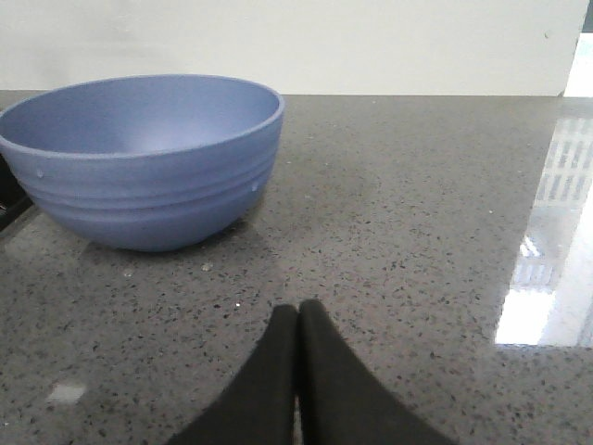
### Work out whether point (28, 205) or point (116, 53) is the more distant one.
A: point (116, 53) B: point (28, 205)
A

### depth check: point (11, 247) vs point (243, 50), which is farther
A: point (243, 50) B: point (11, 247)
A

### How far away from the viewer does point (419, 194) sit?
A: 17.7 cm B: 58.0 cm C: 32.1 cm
C

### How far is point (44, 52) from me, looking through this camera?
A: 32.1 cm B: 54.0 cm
B

